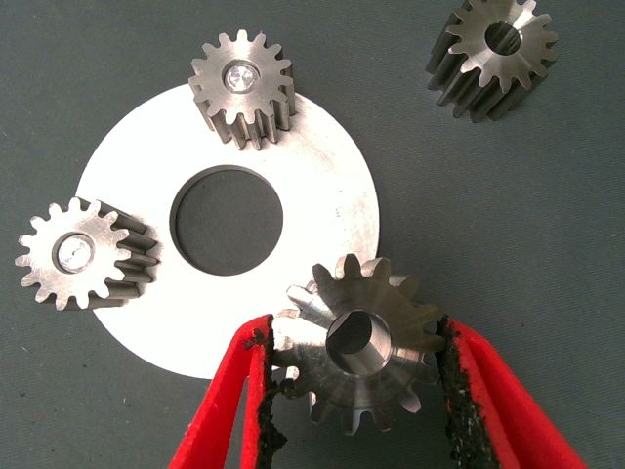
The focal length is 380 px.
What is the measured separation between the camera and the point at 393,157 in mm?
187

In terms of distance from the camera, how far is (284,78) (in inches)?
6.06

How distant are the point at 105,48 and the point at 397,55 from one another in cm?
14.8

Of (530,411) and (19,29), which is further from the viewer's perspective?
(19,29)

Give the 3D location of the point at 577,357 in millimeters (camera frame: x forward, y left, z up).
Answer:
(179, -123, -56)

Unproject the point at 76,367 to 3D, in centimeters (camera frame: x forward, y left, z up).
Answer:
(16.7, 10.7, -5.7)

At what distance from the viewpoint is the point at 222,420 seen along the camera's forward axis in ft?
0.233

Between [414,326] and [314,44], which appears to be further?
[314,44]

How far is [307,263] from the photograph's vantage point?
0.170 m

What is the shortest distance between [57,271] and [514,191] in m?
0.203

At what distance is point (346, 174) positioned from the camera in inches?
6.99

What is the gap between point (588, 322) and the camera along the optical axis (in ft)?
0.596

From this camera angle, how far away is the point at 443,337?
89 millimetres

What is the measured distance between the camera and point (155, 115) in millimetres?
176

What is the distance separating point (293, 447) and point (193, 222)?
110 millimetres

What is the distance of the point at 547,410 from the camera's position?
175 mm

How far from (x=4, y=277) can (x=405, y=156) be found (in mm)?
195

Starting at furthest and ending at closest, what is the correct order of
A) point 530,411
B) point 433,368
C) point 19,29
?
point 19,29, point 433,368, point 530,411

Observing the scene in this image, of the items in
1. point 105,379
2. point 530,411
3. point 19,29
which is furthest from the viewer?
point 19,29

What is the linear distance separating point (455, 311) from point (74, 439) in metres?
0.178

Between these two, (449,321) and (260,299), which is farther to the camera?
(260,299)

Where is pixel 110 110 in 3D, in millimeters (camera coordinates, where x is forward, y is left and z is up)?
(184, 101, 63)

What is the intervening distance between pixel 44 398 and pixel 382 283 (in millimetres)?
165
